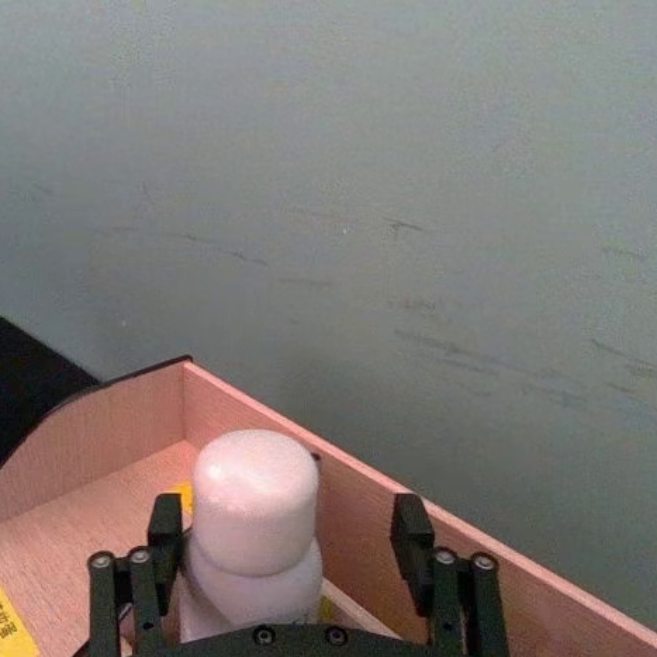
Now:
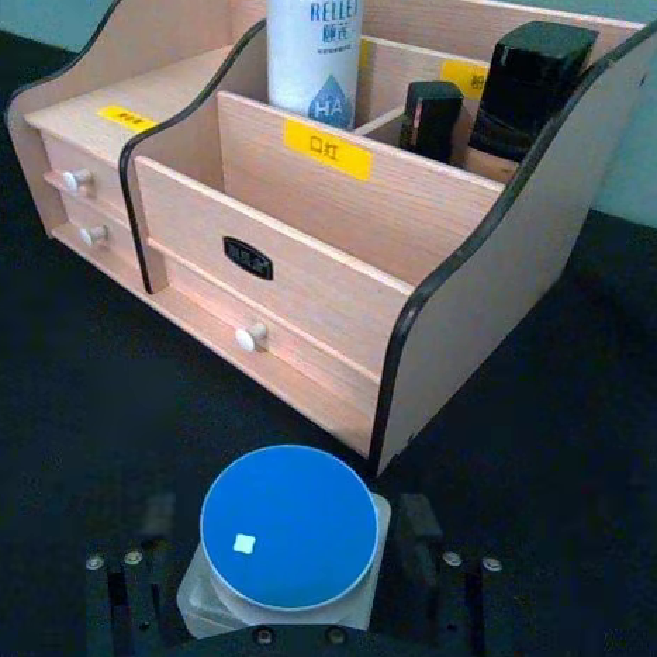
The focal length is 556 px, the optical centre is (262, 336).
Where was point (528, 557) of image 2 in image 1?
out of view
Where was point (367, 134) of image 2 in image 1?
out of view
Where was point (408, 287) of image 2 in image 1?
out of view
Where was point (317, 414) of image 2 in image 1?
out of view
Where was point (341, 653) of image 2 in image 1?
on the gripper
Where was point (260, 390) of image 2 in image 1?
out of view
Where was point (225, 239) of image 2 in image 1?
out of view
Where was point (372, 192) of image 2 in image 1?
out of view
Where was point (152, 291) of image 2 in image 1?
out of view
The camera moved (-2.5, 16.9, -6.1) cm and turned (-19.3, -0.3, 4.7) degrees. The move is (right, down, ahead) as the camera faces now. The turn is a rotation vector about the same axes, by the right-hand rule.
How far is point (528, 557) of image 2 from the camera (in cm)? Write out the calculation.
Match in image 1: out of view, so can't triangulate
Depth by eye ≈ 20.8 cm
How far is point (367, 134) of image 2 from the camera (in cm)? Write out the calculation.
Match in image 1: out of view, so can't triangulate
Depth by eye ≈ 25.7 cm
